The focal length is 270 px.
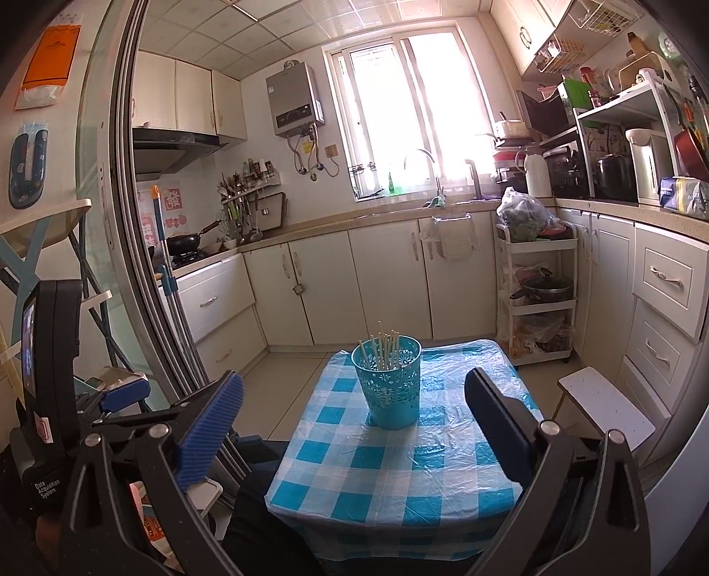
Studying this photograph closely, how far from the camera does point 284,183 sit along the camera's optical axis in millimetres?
1925

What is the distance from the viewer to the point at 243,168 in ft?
6.30

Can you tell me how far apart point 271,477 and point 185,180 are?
215.2 centimetres

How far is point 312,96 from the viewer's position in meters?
1.50

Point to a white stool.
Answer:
[605, 406]

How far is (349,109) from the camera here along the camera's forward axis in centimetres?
170.2

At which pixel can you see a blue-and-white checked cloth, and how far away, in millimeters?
(399, 470), 393 millimeters

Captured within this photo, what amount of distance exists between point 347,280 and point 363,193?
0.77 metres

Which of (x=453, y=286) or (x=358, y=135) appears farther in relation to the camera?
(x=358, y=135)

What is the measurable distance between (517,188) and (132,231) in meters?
1.80

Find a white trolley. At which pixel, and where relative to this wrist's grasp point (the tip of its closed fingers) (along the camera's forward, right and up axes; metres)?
(544, 305), offset (0.855, 0.833, -0.004)

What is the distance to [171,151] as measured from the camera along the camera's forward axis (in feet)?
3.98

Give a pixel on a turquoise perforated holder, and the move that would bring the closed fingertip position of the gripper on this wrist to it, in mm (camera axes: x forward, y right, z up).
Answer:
(390, 383), offset (318, 60, -113)

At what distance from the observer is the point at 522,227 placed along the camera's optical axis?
926 mm

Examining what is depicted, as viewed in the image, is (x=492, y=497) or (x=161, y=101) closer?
(x=492, y=497)

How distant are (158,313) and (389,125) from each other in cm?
187.4

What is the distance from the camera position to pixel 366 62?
1.53m

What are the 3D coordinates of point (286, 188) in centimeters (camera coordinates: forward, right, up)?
(193.7, -52.3, 83.1)

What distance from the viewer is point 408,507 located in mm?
313

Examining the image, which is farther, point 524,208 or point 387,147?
point 387,147

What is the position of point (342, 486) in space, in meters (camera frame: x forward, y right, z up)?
(0.379, -0.020, -0.320)
